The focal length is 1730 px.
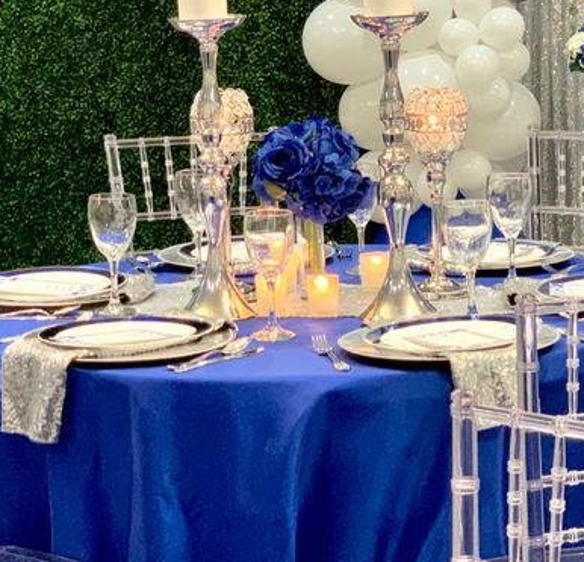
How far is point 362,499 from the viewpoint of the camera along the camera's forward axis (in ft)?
9.03

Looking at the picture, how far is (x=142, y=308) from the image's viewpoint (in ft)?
10.6

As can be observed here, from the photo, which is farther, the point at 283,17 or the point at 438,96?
the point at 283,17

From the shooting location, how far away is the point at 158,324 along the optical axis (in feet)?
9.79

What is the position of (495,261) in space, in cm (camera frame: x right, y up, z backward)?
(41, 4, -352)

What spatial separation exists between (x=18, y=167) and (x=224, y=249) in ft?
13.4

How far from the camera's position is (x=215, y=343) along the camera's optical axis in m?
2.87

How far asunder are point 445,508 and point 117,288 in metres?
0.81

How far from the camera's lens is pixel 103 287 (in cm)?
336

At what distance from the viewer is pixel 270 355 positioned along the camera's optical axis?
2839mm

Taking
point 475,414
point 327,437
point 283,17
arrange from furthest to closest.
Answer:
point 283,17
point 327,437
point 475,414

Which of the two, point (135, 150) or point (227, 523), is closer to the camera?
point (227, 523)

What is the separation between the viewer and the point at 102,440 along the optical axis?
283cm

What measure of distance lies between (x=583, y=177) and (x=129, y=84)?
3111 millimetres

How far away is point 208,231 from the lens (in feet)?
10.3

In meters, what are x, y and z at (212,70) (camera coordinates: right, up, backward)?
(-0.14, 0.37, -3.06)

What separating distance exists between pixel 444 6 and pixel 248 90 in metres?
0.93

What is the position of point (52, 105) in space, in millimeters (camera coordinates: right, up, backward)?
(-981, 717, -7016)

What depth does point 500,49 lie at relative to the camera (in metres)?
6.03

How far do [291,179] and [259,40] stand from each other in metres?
3.54

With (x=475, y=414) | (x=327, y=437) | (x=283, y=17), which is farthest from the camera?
(x=283, y=17)

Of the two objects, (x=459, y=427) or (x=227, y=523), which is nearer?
(x=459, y=427)

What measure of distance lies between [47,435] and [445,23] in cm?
348
